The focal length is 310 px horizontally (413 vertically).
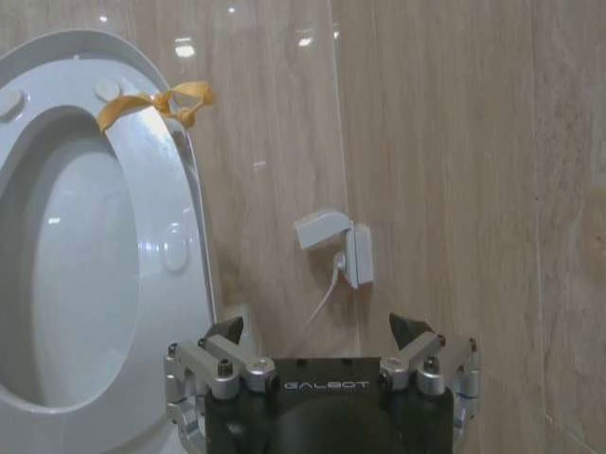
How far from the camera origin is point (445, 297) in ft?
1.28

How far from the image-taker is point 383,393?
0.403 feet

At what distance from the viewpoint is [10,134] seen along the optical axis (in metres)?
0.41

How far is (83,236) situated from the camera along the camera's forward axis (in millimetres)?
444

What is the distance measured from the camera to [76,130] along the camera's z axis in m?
0.44

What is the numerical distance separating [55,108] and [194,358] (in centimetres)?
44.3

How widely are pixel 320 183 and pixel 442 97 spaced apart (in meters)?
0.43

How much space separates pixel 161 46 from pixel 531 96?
2.408ft

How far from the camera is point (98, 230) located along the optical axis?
445 millimetres

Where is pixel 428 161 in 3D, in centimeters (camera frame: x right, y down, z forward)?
(15.7, -7.3, 40.2)

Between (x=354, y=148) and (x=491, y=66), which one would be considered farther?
(x=354, y=148)

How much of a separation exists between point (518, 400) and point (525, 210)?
0.439 feet

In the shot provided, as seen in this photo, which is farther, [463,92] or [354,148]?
[354,148]

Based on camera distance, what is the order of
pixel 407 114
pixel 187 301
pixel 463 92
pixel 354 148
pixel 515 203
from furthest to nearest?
1. pixel 354 148
2. pixel 407 114
3. pixel 187 301
4. pixel 463 92
5. pixel 515 203

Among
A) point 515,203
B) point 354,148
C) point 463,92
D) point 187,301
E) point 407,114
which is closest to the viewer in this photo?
point 515,203

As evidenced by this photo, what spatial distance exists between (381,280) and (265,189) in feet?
1.06

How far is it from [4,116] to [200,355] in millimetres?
466

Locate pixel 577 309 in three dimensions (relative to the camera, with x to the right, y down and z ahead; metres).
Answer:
(0.195, 0.040, 0.223)

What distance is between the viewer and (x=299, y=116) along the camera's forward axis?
752 mm

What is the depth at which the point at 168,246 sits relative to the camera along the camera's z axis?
0.39 metres

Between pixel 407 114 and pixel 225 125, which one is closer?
pixel 407 114

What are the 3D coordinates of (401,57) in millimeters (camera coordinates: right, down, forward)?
(137, -197, 452)

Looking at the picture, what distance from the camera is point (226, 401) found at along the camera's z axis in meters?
0.12
